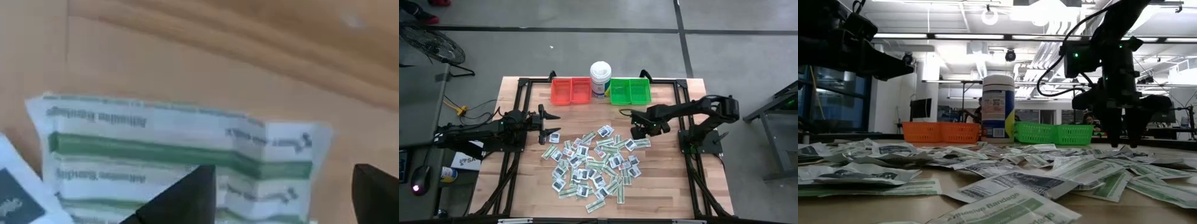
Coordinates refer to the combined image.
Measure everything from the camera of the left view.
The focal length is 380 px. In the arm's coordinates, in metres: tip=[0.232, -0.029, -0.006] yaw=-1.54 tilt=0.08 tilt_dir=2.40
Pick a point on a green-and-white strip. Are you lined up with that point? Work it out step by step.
Green-and-white strip: at (180, 156)
Spot straight below the gripper: (288, 155)
Gap right in the picture ~ -0.035 m
Gap up in the picture ~ 0.000 m
Picture right, in the arm's axes = (cos(yaw), sin(yaw)) = (cos(-1.54), sin(-1.54)) = (0.031, -1.000)
Picture up, in the arm's axes = (-sin(yaw), cos(yaw)) = (1.000, 0.031)
Move = gap right * picture right + gap up * picture up = -0.035 * (0.031, -1.000) + 0.000 * (1.000, 0.031) = (-0.001, 0.035) m
Target = tip + move = (0.232, -0.029) + (-0.001, 0.035) = (0.231, 0.006) m
Length of the move = sqrt((-0.001)**2 + 0.035**2) = 0.035 m
Lined up (within 0.02 m)? 0.035 >= 0.02, so no
